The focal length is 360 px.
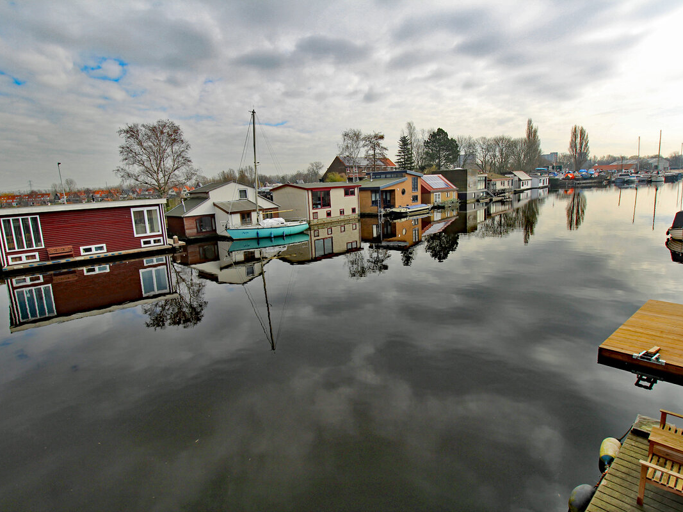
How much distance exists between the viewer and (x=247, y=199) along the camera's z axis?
35.0 metres

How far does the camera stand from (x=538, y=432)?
6.56 m

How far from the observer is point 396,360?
369 inches

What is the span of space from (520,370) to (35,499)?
31.7ft

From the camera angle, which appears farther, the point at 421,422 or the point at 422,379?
the point at 422,379

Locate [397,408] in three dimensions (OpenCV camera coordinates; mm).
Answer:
(1155, 3152, 7403)

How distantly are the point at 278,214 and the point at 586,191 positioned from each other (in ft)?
245

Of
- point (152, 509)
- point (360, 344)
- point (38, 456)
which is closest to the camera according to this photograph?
point (152, 509)

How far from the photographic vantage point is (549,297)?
13832 mm

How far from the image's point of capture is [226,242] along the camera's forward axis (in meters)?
30.6

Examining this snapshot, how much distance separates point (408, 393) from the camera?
311 inches

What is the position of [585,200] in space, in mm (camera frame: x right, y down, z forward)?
(38332, -8694, 55947)

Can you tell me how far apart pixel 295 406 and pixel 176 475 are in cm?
247

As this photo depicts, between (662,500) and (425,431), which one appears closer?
(662,500)

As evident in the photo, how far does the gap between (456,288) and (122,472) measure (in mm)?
12905

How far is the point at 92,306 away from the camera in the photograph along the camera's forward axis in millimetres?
14823

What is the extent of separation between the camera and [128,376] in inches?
362

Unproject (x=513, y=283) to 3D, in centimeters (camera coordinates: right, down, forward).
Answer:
(757, 123, 1573)

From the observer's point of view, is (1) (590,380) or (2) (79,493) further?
(1) (590,380)

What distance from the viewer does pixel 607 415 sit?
7006mm

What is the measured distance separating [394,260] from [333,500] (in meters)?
17.1

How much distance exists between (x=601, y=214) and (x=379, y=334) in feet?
129

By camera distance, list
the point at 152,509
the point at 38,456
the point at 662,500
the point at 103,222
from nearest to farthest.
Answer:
1. the point at 662,500
2. the point at 152,509
3. the point at 38,456
4. the point at 103,222
